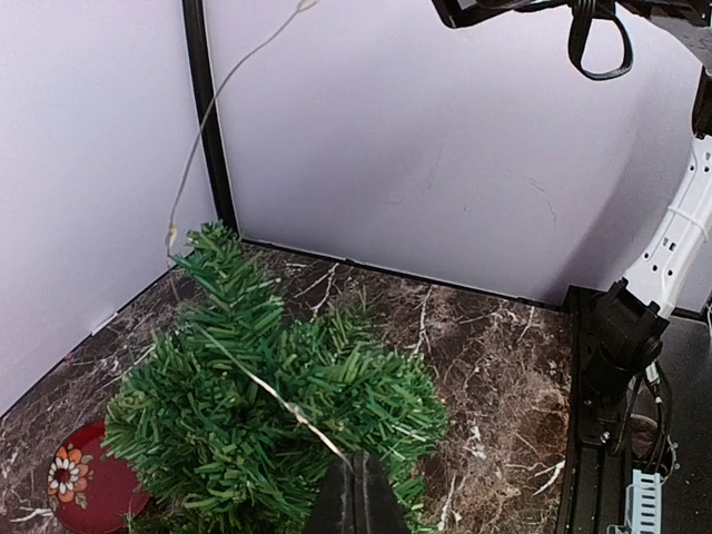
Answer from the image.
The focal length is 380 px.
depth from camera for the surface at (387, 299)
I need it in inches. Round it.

23 inches

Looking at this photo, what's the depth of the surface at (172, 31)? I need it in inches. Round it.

23 inches

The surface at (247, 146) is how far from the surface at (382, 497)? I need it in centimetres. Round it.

75 centimetres

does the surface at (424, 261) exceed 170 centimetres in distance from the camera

No

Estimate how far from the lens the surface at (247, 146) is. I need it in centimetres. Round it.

73 centimetres

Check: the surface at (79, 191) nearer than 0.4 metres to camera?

No

